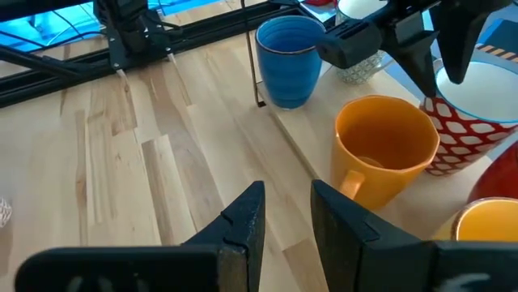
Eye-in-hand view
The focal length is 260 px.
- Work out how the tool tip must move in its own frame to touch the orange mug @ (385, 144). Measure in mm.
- Using the gripper's own axes, the move from the fingertips to the orange mug @ (385, 144) is 122 millimetres to the right, 43 millimetres down and 172 millimetres forward.
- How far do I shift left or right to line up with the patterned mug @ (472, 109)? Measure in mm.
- The lateral shift required before the jaws line up with the patterned mug @ (472, 109) is 173 millimetres to the right.
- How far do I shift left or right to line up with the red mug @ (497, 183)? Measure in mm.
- The lateral shift required before the jaws line up with the red mug @ (497, 183) is 179 millimetres to the right.
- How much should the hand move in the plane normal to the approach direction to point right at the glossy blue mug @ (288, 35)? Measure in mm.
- In the gripper frame, pointing the fingers straight at the glossy blue mug @ (288, 35) calls for a shift of 22 millimetres to the right and 71 millimetres up.
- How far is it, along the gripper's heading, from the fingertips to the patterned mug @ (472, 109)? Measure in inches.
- Looking down the gripper's axis, the fingertips are behind the patterned mug @ (472, 109) by 5.2 inches.
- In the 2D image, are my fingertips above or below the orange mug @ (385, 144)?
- The fingertips appear below the orange mug @ (385, 144) in the 2D image.
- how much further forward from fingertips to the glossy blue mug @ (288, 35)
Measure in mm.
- The glossy blue mug @ (288, 35) lies ahead of the gripper tips, along the gripper axis, by 293 millimetres.
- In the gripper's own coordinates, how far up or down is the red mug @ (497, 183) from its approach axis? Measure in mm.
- The up/down move of the end effector in its own frame that lines it up with the red mug @ (497, 183) is 47 millimetres down.
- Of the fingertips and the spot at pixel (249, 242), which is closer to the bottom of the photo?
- The spot at pixel (249, 242) is nearer the bottom of the photo than the fingertips.
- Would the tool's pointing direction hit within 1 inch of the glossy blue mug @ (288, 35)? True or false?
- False.
